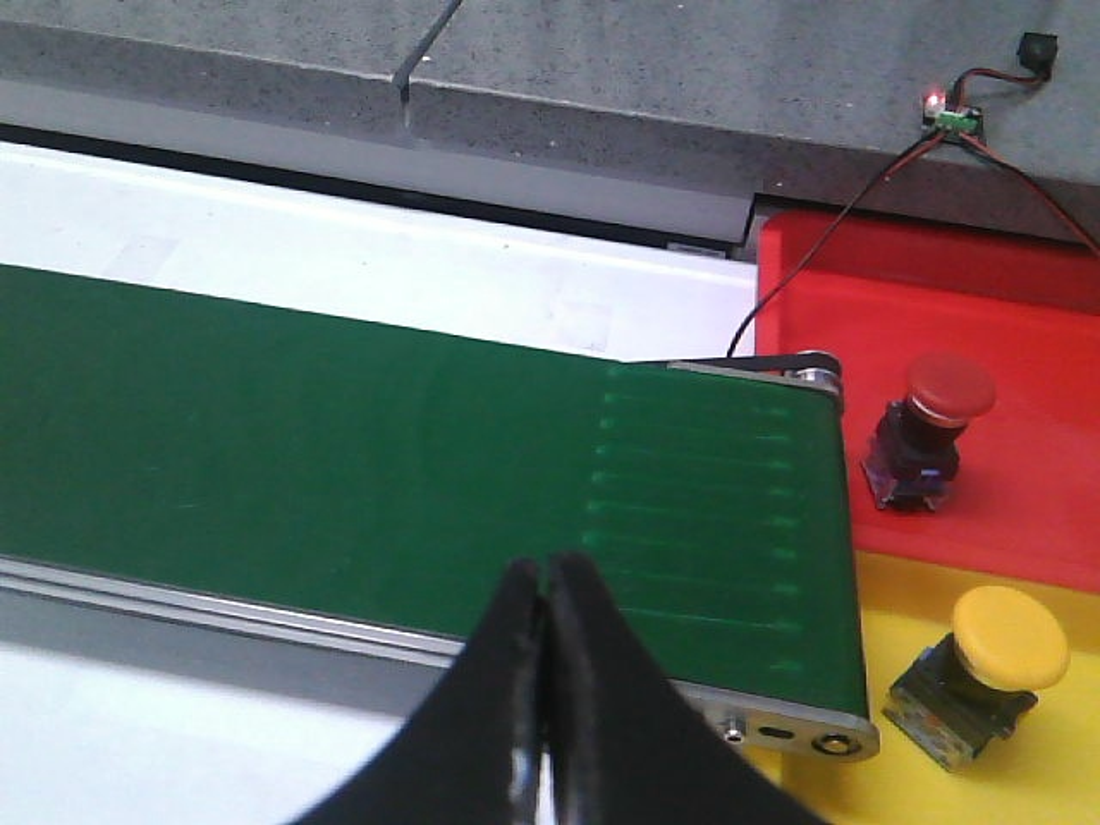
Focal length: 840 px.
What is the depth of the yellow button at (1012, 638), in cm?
28.8
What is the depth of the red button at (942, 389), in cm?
35.0
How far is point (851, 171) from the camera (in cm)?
48.7
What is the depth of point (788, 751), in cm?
29.2
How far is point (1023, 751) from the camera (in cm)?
34.2
